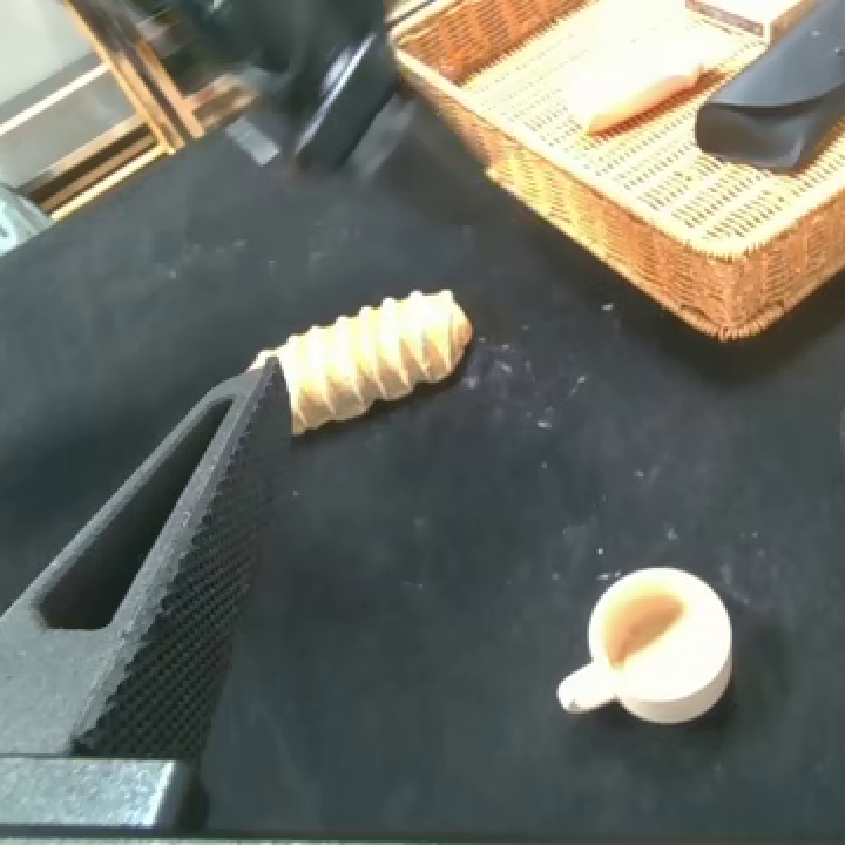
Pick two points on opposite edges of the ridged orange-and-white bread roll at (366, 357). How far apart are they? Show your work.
Physical span ≈ 5.4 cm
Endpoints: (352, 318), (382, 399)
Span in pixels = √((382 - 352)² + (399 - 318)²) = 86 px
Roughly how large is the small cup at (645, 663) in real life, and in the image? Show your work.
Physical span ≈ 6.0 cm
Endpoints: (639, 718), (657, 568)
Span in pixels = √((657 - 639)² + (718 - 568)²) = 151 px
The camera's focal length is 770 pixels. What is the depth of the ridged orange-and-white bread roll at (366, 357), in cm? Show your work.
Depth = focal length · physical span / span in pixels = 770 · 5.4 / 86 = 48.3 cm
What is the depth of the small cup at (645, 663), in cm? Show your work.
Depth = focal length · physical span / span in pixels = 770 · 6.0 / 151 = 30.6 cm
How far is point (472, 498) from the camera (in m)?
0.412
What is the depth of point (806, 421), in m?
0.386
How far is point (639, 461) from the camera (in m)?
0.399
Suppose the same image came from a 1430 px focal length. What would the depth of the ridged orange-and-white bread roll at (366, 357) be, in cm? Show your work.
Depth = focal length · physical span / span in pixels = 1430 · 5.4 / 86 = 89.8 cm
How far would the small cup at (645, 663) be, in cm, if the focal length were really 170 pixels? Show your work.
Depth = focal length · physical span / span in pixels = 170 · 6.0 / 151 = 6.8 cm
